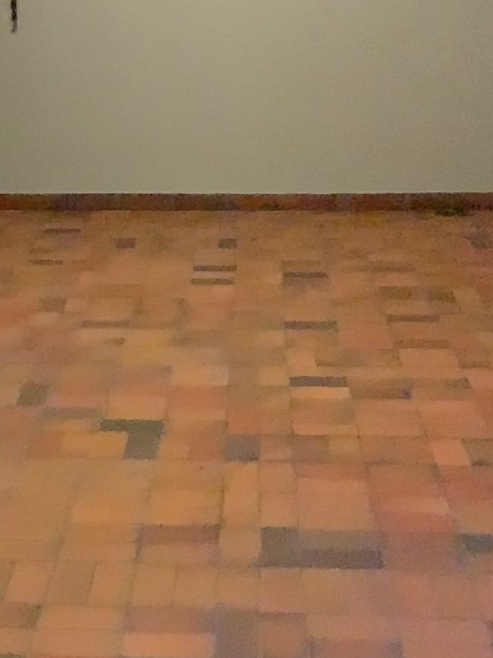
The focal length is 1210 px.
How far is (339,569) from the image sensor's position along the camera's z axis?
299 centimetres

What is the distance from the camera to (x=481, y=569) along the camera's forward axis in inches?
118

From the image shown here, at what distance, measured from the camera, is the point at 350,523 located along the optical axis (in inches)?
127

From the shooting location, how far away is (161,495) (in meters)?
3.35

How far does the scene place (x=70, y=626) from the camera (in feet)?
8.91

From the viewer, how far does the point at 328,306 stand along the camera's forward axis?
16.3ft

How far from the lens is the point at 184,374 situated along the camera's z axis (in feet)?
13.9

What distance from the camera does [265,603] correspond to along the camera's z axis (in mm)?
2835

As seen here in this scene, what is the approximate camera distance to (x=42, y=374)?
4215 mm
